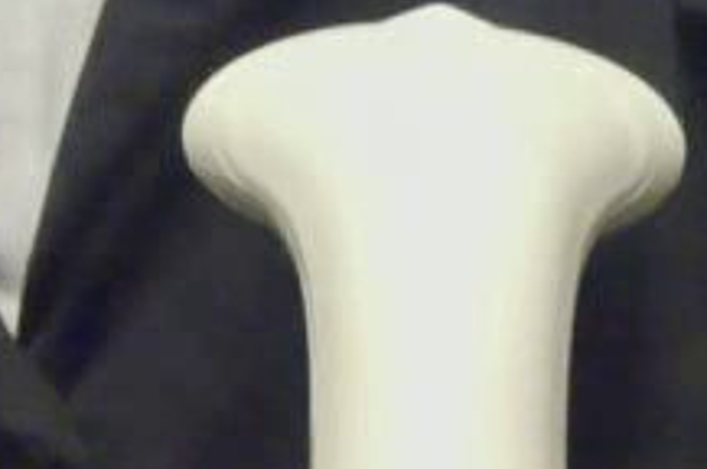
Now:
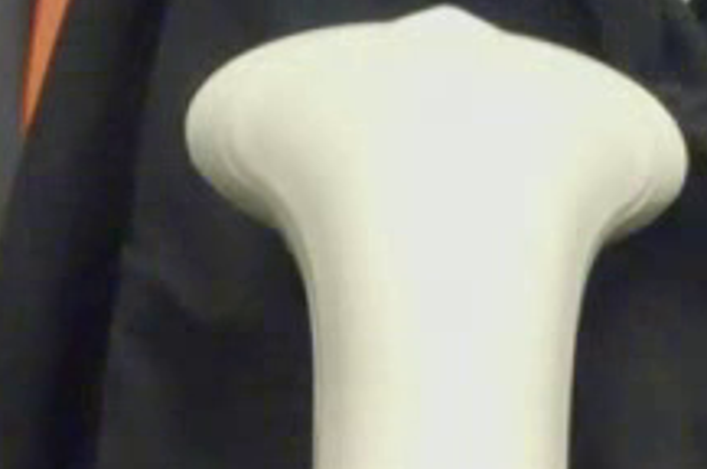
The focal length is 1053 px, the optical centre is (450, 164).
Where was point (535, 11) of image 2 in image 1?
out of view
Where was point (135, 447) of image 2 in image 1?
out of view
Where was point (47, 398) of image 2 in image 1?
out of view
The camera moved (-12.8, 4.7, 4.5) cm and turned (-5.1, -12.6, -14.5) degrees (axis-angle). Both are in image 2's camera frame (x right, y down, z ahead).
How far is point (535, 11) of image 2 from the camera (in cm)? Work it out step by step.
Same point in image 1: out of view, so can't triangulate
Depth: about 26.5 cm
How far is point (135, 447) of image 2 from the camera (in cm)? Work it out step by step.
Same point in image 1: out of view, so can't triangulate
Depth: about 28.2 cm
